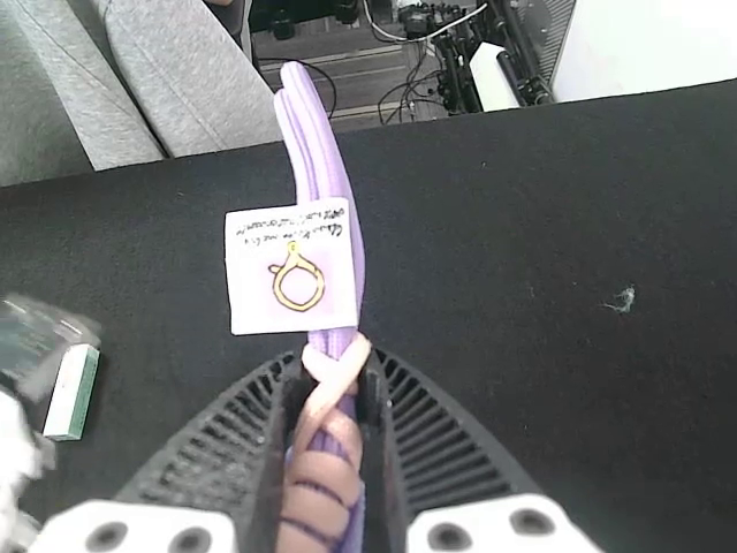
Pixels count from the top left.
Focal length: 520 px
Question: Find the distance between point (243, 241) and the camera. Measure in inches.
Answer: approximately 5 inches

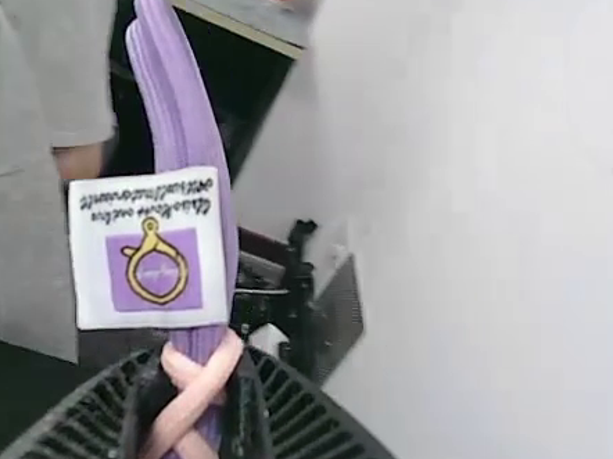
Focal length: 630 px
Question: Find the distance between the pouch near (172, 90) and the camera. Measure in inches.
Answer: approximately 5 inches

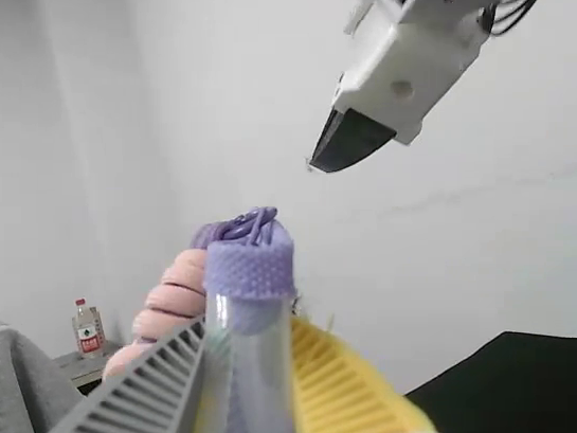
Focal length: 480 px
Question: Find the distance between point (540, 105) and the camera. Measure in inches.
Answer: approximately 26 inches

